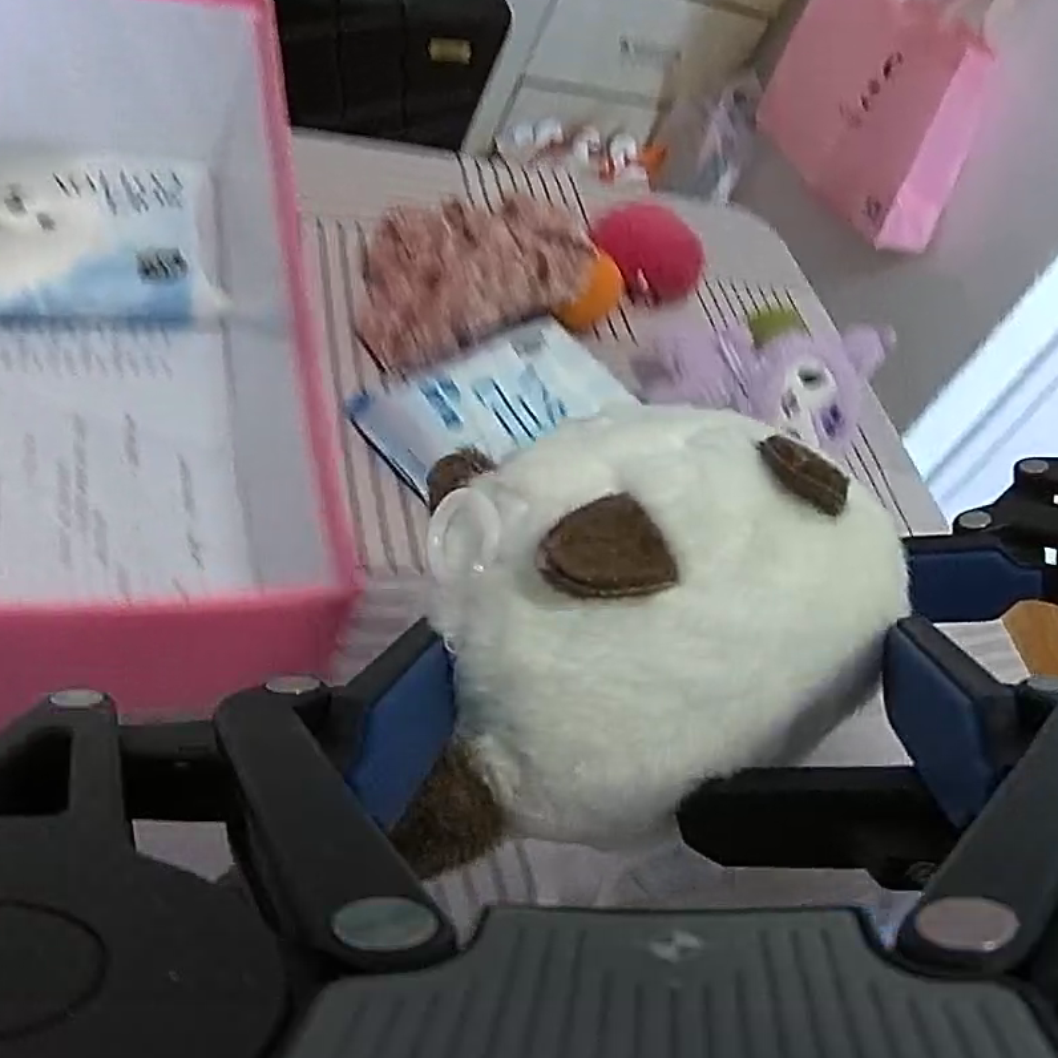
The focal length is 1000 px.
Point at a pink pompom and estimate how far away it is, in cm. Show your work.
Pixel: (659, 255)
Opposite edges: (621, 207), (686, 295)
Size in pixels = sqrt((686 - 621)**2 + (295 - 207)**2) = 109 px
True size ~ 5.8 cm
Distance = focal length * true size / size in pixels = 1000 * 5.8 / 109 = 53.2 cm
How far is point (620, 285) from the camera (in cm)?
48.2
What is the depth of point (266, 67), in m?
0.340
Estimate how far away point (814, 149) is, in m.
1.223
